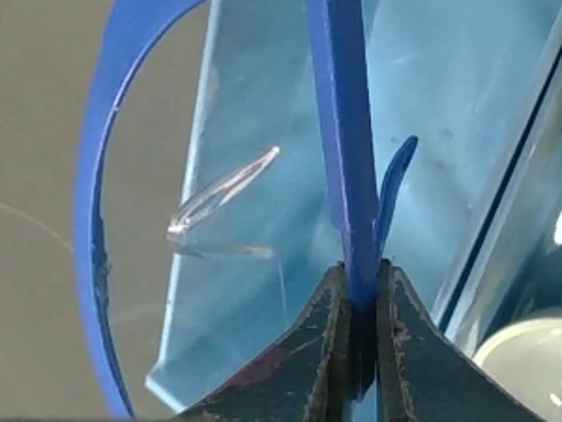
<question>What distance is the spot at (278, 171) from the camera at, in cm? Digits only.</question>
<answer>21.8</answer>
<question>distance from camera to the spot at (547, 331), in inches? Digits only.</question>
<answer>7.3</answer>
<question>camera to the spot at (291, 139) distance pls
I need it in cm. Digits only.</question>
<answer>21.3</answer>
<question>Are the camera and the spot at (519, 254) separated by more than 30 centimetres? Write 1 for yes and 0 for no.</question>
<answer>0</answer>
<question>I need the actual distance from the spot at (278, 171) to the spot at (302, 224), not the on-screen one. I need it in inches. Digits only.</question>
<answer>1.3</answer>
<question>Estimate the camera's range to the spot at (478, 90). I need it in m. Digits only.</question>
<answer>0.201</answer>
